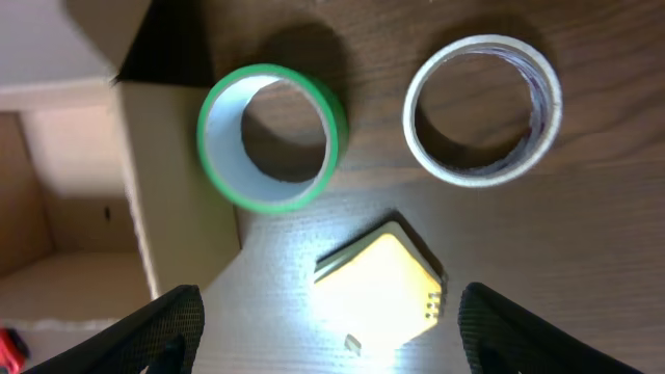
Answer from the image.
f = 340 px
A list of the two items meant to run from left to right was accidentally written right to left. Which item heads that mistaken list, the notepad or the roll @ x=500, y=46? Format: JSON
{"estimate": "the roll"}

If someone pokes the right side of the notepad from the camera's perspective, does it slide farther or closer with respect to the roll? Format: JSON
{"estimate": "farther"}

